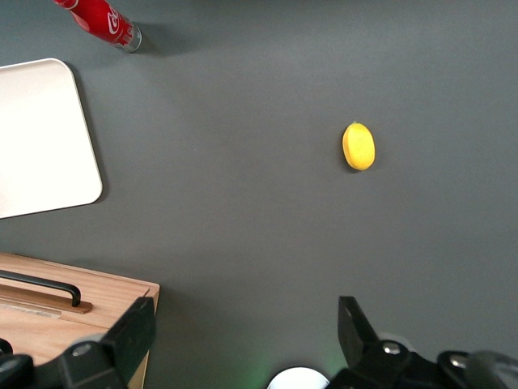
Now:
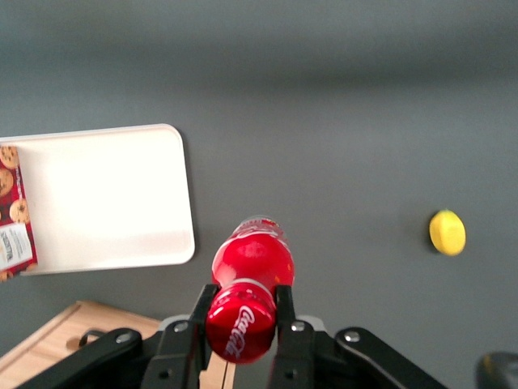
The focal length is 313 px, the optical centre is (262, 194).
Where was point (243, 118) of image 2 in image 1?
[131, 45]
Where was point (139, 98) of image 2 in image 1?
[20, 32]
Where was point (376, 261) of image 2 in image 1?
[291, 185]
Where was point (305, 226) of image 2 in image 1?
[211, 154]
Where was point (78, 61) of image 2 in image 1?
out of view
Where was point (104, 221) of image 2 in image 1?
[6, 168]
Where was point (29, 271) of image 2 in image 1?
out of view
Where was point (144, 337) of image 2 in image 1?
[54, 279]
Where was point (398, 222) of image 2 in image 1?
[308, 141]
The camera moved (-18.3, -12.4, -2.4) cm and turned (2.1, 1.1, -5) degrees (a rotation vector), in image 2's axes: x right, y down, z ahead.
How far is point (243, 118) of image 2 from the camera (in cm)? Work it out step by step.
Same point in image 1: (131, 45)
Lens distortion: small
Without the rotation = (131, 45) rotated by (-2.1, -1.1, 5) degrees = (139, 47)
Disparity in x = 139 − 243 = -104 px
Pixels from centre = 139 − 262 = -123 px
Depth = (focal length × move right − pixels from centre × move ahead) / disparity = (313 × (-18.3) − (-123) × (-2.4)) / (-104) = (-5727.9 − 295.2) / (-104) = -6023.1 / (-104) = 57.9 cm
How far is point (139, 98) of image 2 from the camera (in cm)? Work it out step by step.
Same point in image 1: (20, 32)
Lens distortion: small
Without the rotation = (20, 32) rotated by (-2.1, -1.1, 5) degrees = (30, 24)
Disparity in x = 30 − 139 = -109 px
Pixels from centre = 30 − 262 = -232 px
Depth = (focal length × move right − pixels from centre × move ahead) / disparity = (313 × (-18.3) − (-232) × (-2.4)) / (-109) = (-5727.9 − 556.8) / (-109) = -6284.7 / (-109) = 57.7 cm
